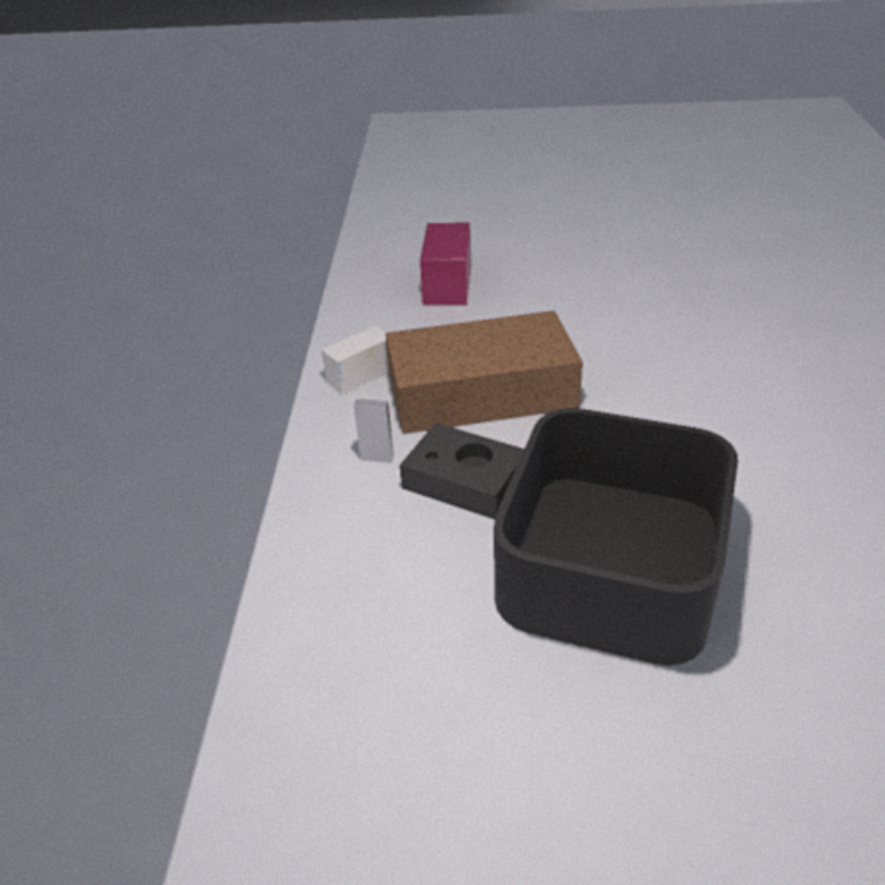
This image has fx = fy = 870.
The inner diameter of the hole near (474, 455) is 29 millimeters.
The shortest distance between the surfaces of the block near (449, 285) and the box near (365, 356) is 101 millimeters.
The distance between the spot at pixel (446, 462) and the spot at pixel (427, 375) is 87 millimeters.
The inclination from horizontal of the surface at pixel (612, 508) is 0°.
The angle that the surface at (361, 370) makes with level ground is 90°.
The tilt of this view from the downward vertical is 51°.
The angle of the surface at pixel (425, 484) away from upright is 0°.
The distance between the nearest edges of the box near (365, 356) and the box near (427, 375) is 7 millimeters.
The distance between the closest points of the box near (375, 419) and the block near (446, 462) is 23 millimeters.
